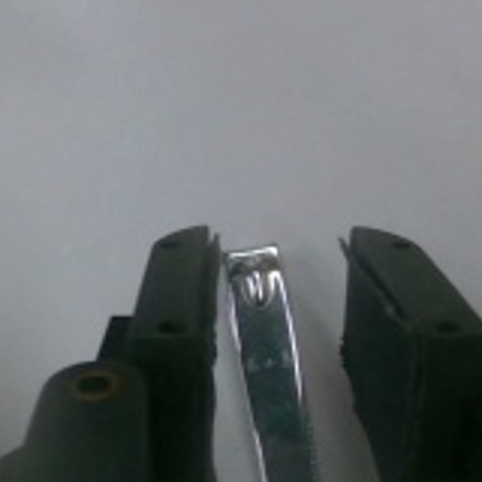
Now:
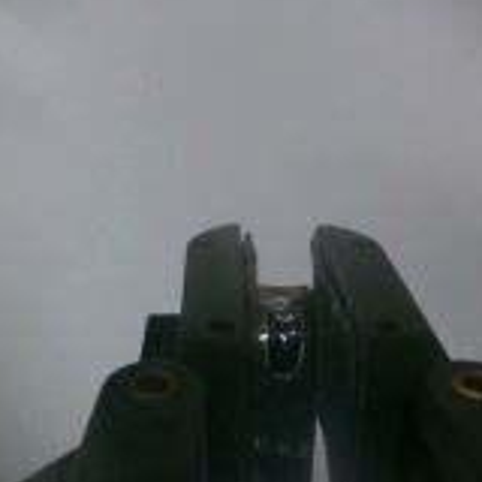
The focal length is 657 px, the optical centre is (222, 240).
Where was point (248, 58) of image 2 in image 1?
[379, 37]
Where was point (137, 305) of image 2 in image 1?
hidden
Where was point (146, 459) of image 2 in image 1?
on the gripper
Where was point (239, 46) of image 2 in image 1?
[367, 20]
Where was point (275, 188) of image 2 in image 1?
[413, 210]
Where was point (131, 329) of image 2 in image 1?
hidden
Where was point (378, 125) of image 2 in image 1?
out of view
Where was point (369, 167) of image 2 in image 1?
out of view
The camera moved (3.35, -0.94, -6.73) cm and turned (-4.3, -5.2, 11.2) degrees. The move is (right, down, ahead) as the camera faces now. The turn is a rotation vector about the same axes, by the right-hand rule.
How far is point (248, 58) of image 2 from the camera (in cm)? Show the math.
Match in image 1: (379, 37)
Lens distortion: small
Without the rotation = (379, 37) rotated by (4.3, 5.2, -11.2) degrees = (399, -58)
Parallax in x = 399 - 248 = 151 px
Pixels from centre = 399 - 222 = 177 px
Depth = (focal length * move right - pixels from centre * move ahead) / parallax = (657 * 3.35 - 177 * (-6.73)) / 151 = (2200.95 - (-1191.21)) / 151 = 3392.16 / 151 = 22.5 cm
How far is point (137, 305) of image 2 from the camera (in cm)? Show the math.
Match in image 1: hidden, so can't triangulate
Estimated depth ≈ 20.0 cm
